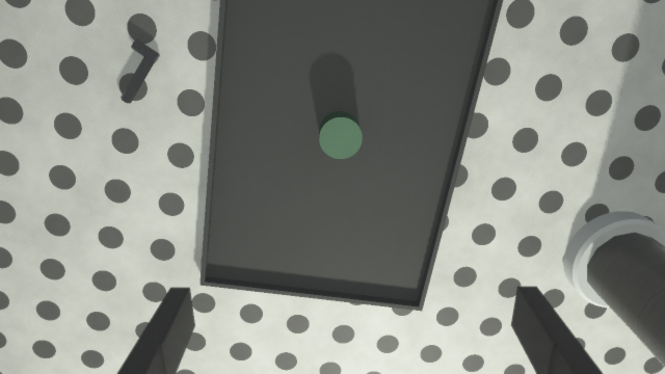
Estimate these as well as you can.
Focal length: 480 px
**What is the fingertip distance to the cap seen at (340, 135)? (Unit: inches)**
8.8 in.

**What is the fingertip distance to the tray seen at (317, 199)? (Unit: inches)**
10.0 in.

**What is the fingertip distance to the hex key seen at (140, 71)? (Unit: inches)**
11.3 in.

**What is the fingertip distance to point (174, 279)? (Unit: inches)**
12.6 in.

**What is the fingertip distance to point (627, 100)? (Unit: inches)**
13.7 in.

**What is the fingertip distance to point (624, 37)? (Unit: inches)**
13.6 in.

